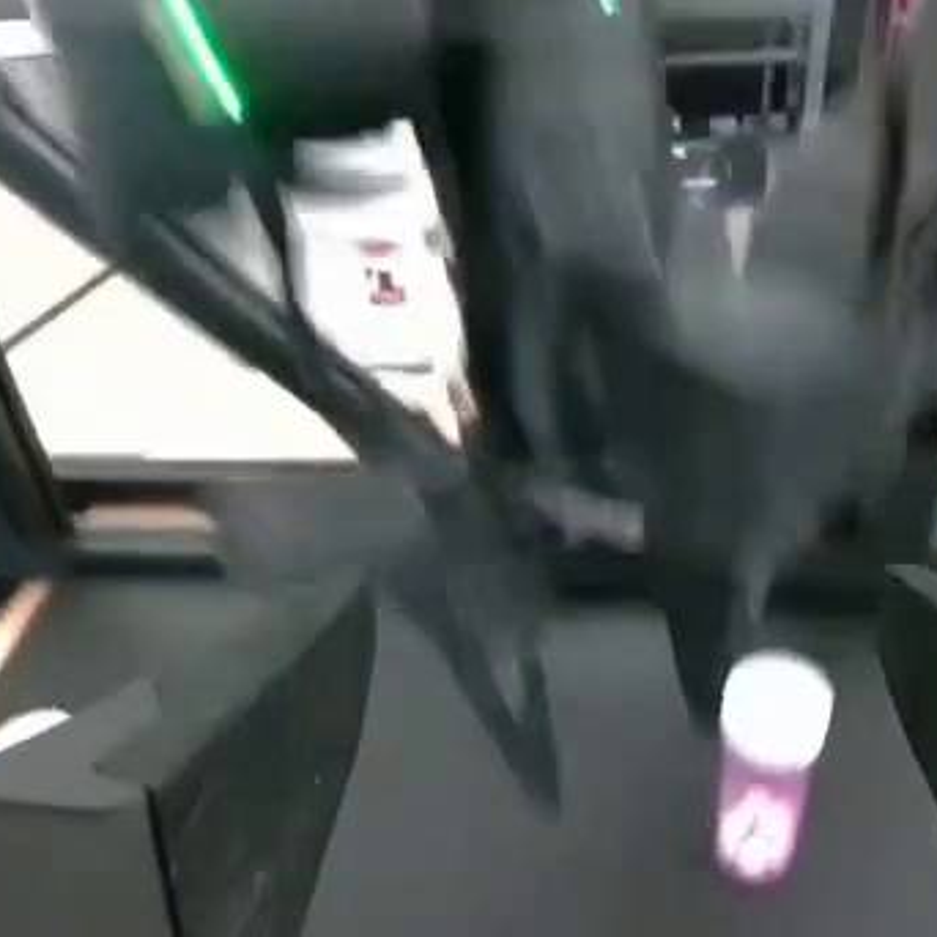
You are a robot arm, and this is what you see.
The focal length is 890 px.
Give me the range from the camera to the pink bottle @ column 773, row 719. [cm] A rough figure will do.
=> 22 centimeters.
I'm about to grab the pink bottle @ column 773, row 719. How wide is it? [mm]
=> 22 millimeters.
